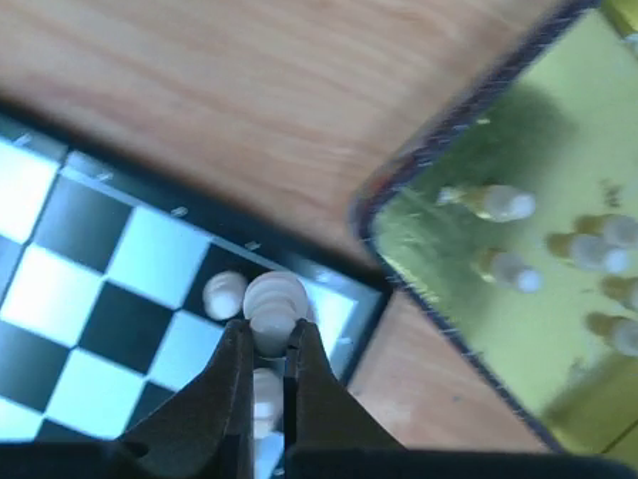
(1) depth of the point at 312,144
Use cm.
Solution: roughly 25.8 cm
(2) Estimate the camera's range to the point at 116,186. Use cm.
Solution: roughly 23.6 cm
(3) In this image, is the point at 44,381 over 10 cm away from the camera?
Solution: yes
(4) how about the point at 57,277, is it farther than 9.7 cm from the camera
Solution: yes
